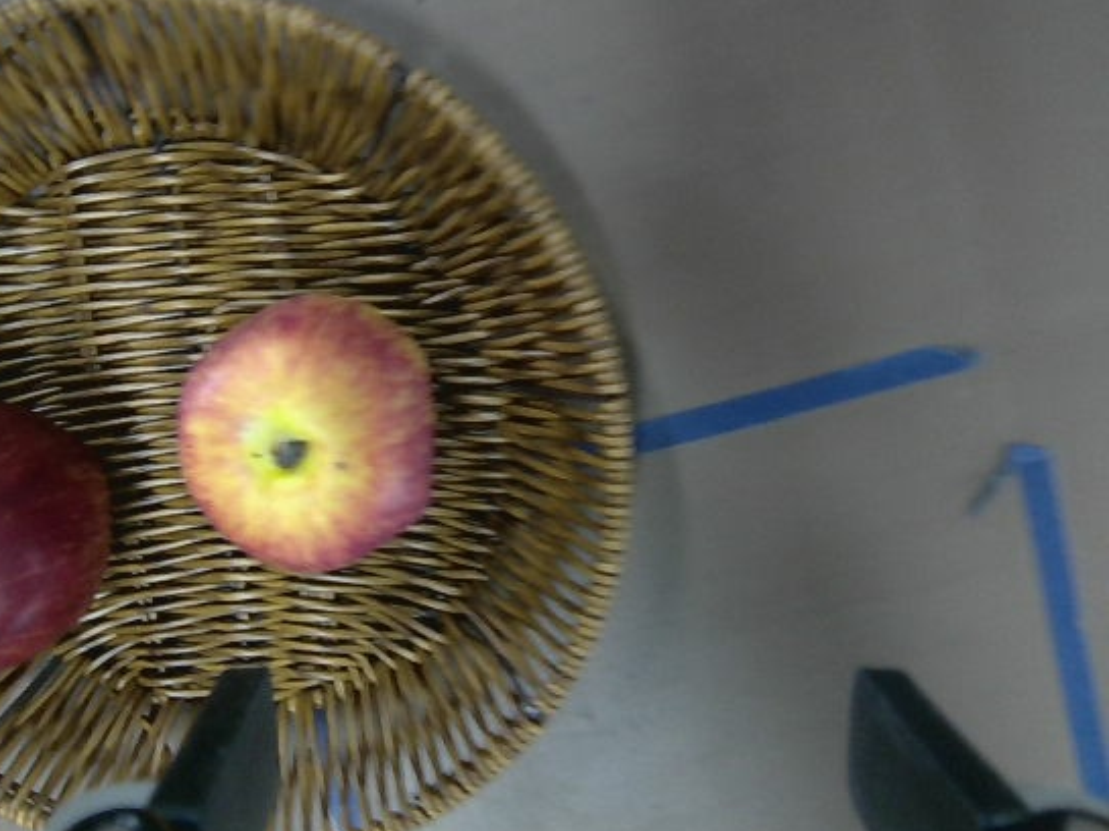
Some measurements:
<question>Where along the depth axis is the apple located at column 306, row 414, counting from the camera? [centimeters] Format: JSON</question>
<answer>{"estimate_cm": 24.8}</answer>
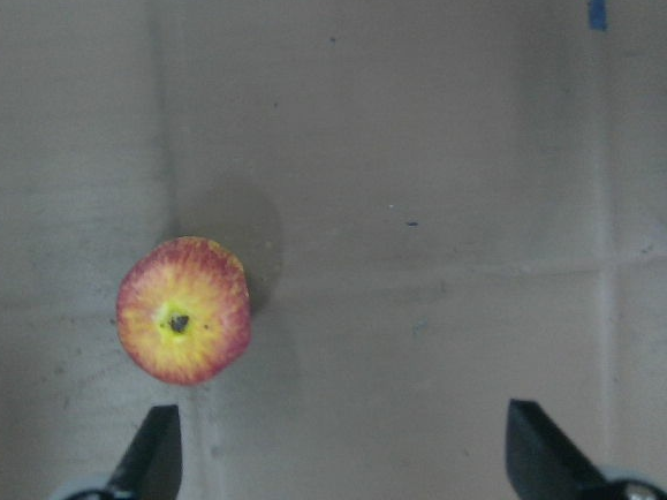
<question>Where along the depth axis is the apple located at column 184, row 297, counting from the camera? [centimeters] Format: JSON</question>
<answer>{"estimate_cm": 24.2}</answer>
